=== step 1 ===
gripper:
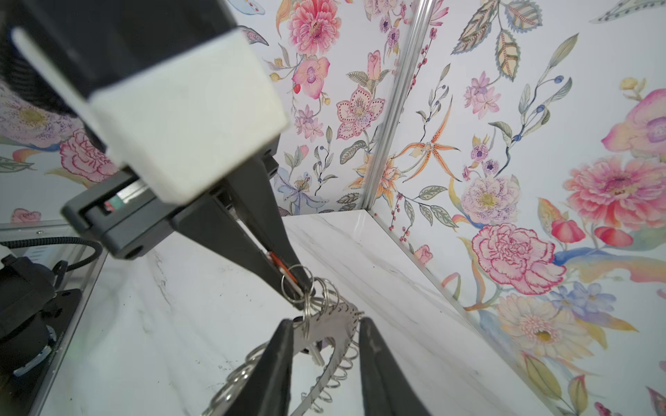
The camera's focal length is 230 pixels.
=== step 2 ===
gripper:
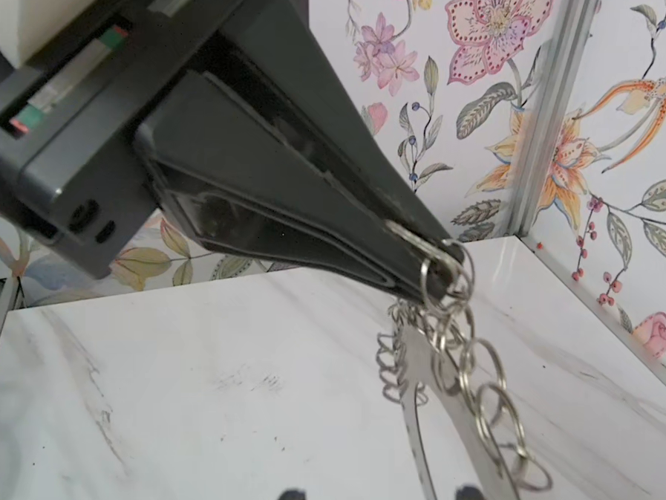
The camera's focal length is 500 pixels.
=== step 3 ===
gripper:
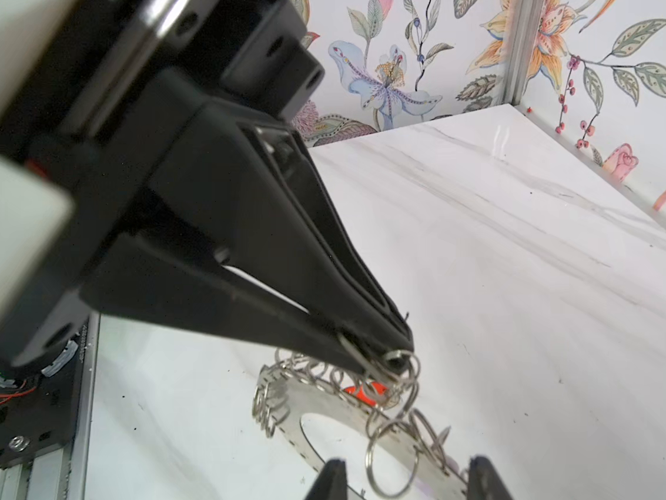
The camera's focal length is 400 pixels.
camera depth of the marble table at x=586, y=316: 404 mm
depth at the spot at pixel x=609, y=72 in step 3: 558 mm
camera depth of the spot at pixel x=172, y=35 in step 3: 88 mm
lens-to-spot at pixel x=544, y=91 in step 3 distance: 700 mm
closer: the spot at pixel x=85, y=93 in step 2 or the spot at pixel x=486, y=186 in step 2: the spot at pixel x=85, y=93 in step 2
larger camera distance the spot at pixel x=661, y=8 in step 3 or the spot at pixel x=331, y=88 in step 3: the spot at pixel x=331, y=88 in step 3
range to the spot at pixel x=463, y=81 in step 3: 749 mm
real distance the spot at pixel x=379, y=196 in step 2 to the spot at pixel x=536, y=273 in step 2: 665 mm
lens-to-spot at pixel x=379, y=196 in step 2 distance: 122 mm
